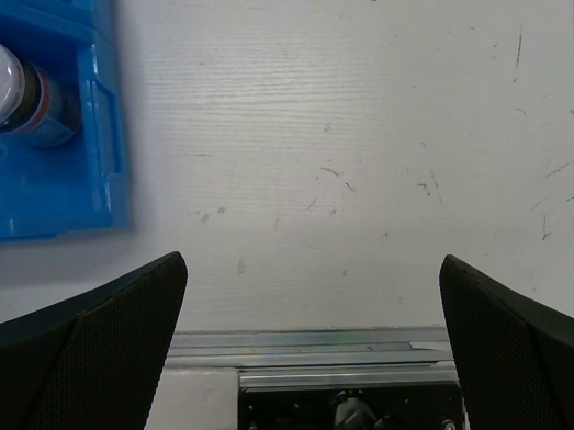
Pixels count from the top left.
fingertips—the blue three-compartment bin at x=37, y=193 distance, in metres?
0.329 metres
